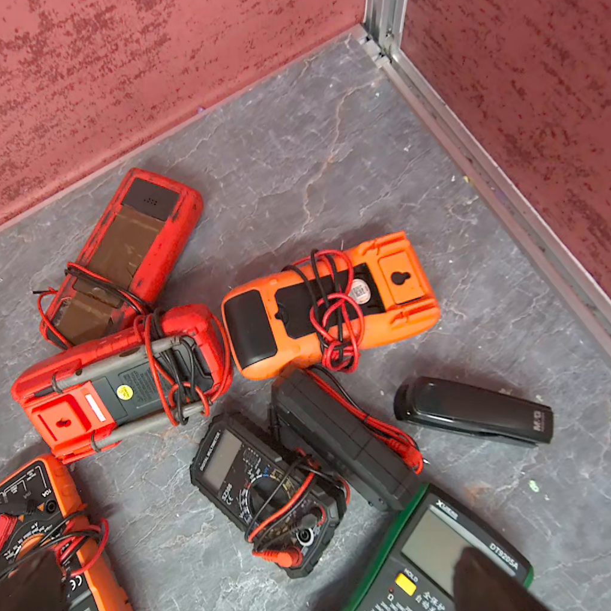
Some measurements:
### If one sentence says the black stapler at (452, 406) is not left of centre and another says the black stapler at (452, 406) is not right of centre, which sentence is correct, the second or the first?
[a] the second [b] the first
[b]

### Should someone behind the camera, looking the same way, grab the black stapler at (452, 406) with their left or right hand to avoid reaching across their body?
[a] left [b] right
[b]

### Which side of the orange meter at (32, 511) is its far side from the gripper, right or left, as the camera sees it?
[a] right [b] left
[b]

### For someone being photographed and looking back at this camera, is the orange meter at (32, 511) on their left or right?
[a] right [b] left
[a]

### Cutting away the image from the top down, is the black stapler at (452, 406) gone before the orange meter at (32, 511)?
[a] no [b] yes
[b]

